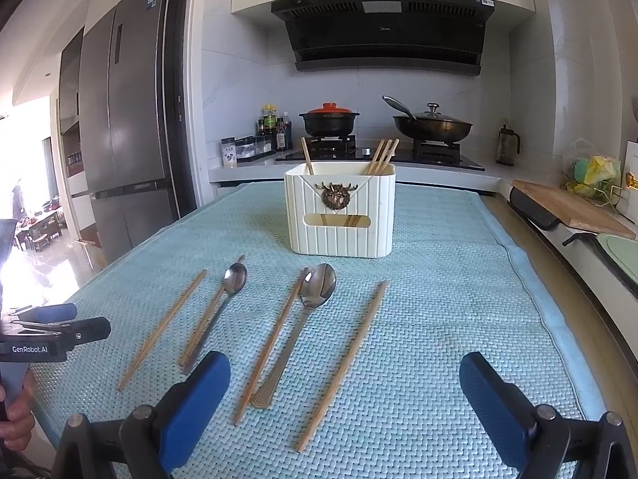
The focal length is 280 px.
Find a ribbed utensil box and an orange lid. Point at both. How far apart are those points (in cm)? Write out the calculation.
Ribbed utensil box: pixel (321, 225), depth ≈ 39.9 cm
Orange lid: pixel (331, 106), depth ≈ 99.3 cm
Offset across the image ≈ 59.9 cm
Depth offset = 99.3 − 39.9 = 59.4 cm
Straight-line distance = √(offset across the image² + depth offset²) = √(59.9² + 59.4²) = 84.4 cm
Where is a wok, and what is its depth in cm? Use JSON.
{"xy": [437, 126], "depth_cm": 85.3}
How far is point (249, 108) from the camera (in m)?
1.099
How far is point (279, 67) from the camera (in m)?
1.152
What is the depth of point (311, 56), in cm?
103.0
